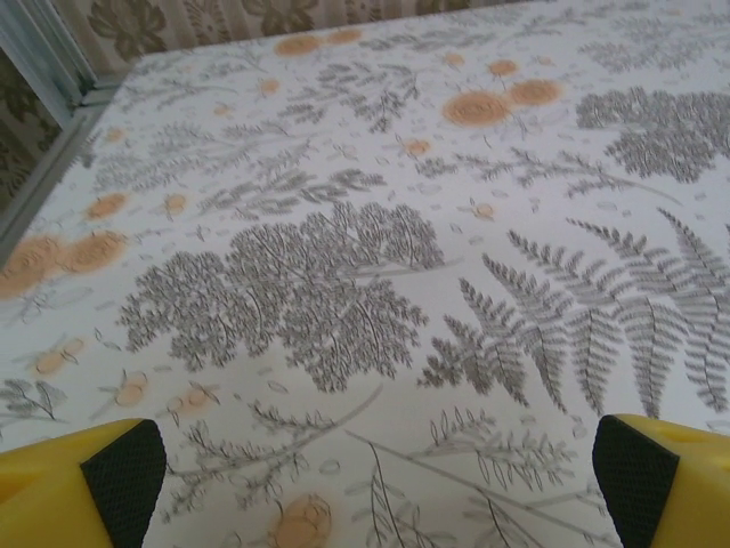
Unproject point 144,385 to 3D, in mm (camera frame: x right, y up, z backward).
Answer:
(-95, -47, -186)

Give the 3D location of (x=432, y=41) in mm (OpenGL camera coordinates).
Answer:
(51, 185, -350)

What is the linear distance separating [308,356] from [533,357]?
90mm

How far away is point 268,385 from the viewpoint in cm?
17.9

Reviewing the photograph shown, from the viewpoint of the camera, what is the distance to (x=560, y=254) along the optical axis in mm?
202

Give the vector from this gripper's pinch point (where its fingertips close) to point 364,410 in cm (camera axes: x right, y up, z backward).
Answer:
(-0.4, -1.7, -7.4)

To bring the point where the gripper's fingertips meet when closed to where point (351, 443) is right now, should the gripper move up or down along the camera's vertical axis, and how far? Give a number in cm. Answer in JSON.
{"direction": "down", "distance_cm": 2.7}

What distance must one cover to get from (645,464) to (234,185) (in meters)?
0.24

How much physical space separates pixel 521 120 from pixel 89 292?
0.26 metres

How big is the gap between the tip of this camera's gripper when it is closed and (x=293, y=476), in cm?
7.7

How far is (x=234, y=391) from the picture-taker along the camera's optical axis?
0.18 meters

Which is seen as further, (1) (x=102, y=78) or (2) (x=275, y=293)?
(1) (x=102, y=78)

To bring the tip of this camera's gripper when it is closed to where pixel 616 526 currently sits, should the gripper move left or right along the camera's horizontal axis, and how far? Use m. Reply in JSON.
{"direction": "right", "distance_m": 0.047}

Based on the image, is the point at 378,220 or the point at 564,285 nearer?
the point at 564,285

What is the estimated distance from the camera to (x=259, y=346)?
191 millimetres

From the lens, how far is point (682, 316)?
0.575 ft

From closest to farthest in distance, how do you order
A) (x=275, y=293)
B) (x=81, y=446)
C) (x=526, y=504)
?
(x=81, y=446) → (x=526, y=504) → (x=275, y=293)

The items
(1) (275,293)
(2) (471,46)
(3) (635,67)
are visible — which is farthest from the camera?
(2) (471,46)

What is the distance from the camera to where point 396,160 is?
0.26 metres

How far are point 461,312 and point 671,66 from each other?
239 mm

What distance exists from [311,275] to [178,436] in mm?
88

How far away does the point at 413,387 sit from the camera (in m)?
0.17

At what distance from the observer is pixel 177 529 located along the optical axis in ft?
0.49

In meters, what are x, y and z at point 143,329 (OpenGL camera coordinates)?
(-0.105, -0.025, -0.205)

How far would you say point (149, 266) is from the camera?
0.23m

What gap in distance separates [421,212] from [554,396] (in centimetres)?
11.1

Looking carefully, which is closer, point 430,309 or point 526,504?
point 526,504
